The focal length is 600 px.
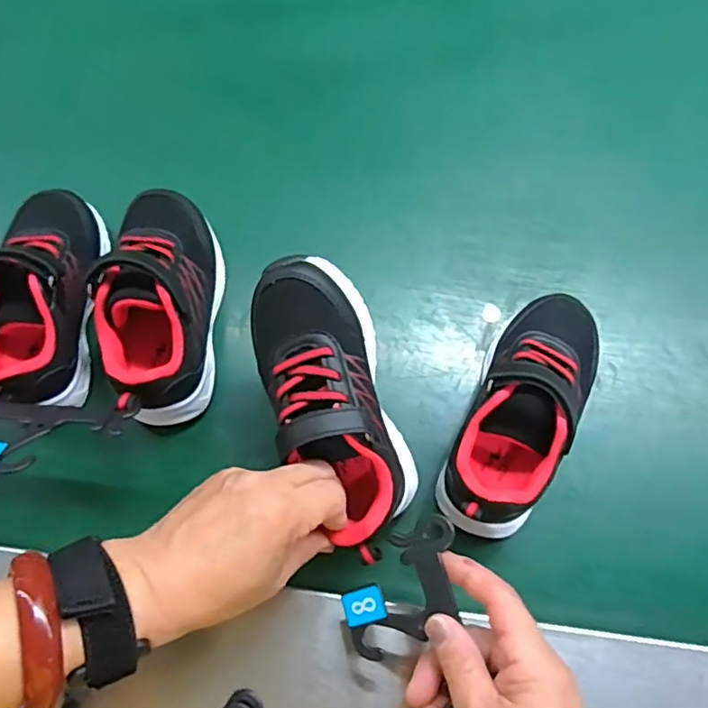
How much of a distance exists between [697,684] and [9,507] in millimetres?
462

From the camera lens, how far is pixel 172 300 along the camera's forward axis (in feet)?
1.244

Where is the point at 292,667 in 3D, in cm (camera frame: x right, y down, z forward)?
(-3.7, 18.8, 34.0)

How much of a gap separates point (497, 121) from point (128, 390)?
15.34 inches

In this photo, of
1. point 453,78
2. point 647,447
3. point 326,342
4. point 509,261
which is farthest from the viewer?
point 453,78

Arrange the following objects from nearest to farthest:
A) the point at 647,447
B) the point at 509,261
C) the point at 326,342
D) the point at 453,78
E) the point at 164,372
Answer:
the point at 326,342, the point at 164,372, the point at 647,447, the point at 509,261, the point at 453,78

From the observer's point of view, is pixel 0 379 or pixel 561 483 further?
pixel 561 483

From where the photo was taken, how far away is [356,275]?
0.466 meters

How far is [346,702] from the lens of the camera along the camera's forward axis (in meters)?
0.333

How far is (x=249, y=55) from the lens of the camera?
0.548 m

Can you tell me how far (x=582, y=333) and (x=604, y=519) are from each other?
4.93 inches

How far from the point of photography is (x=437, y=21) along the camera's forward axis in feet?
1.862

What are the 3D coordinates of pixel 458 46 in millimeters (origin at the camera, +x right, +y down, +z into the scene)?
(91, -268, 564)

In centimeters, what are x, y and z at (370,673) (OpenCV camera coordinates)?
(1.0, 19.0, 33.9)

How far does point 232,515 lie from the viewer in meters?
0.281

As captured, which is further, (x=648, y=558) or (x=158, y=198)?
(x=158, y=198)

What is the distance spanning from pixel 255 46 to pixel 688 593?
0.541 metres

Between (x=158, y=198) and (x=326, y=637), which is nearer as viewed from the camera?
(x=326, y=637)

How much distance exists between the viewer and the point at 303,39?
1.815 ft

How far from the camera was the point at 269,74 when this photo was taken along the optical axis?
21.35 inches

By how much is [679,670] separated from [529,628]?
0.130m

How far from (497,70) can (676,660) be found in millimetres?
483

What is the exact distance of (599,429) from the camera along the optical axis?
0.420 meters
